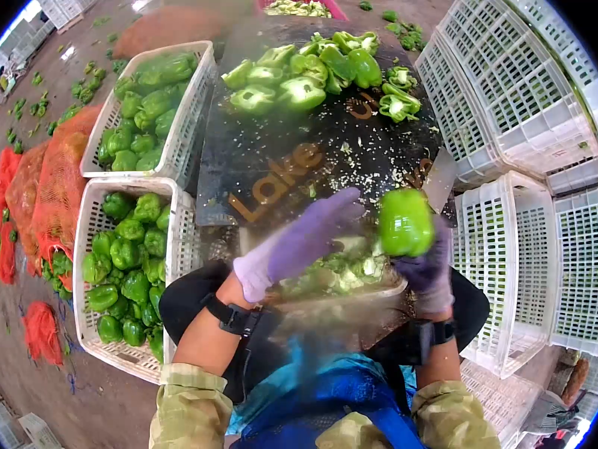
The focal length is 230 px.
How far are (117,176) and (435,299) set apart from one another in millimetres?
726

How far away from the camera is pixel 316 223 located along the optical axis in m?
0.244

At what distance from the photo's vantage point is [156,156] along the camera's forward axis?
1.672 ft

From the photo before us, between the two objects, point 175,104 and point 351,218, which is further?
point 175,104

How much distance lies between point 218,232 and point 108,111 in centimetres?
60.3

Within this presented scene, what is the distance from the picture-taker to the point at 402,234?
261 mm

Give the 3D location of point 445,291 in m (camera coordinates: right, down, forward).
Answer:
(0.214, 0.093, 0.275)

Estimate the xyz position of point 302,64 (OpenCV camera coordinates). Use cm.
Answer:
(1.2, -37.5, 44.3)

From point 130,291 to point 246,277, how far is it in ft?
1.710

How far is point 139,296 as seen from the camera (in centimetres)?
53.3

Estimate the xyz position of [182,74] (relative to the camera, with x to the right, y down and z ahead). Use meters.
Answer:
(-0.324, -0.439, 0.496)

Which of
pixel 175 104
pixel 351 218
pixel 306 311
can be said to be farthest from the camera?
pixel 306 311

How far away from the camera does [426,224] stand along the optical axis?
10.22 inches

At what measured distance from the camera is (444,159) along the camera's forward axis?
50.0 centimetres

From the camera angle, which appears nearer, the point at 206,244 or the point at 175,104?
the point at 175,104

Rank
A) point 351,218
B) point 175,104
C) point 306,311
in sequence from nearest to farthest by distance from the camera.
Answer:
point 351,218 < point 175,104 < point 306,311

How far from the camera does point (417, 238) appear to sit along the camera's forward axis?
25.8 centimetres

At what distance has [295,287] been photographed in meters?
0.563

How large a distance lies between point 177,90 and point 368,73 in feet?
1.737

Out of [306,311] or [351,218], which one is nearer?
[351,218]

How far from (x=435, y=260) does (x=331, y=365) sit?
248 mm

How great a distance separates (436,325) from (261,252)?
260 millimetres

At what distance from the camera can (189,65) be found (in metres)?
0.497
